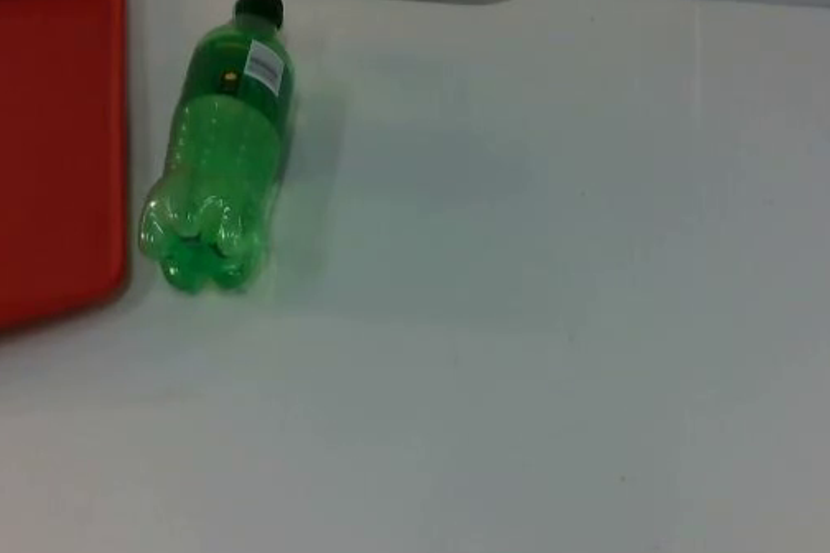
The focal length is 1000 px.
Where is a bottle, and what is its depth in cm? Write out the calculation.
Position in the image: (206, 209)
Edge pixels: (171, 127), (283, 152)
Span in pixels = √((283 - 171)² + (152 - 127)²) = 115 px
Physical span ≈ 6.0 cm
Distance from the camera = focal length × physical span / span in pixels = 1000 × 6.0 / 115 = 52.2 cm
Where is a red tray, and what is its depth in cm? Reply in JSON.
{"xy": [20, 23], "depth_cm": 68.6}
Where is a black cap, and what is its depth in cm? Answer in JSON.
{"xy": [262, 2], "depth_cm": 63.2}
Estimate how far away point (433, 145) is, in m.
0.60
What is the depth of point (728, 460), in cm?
45.4
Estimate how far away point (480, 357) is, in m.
0.49
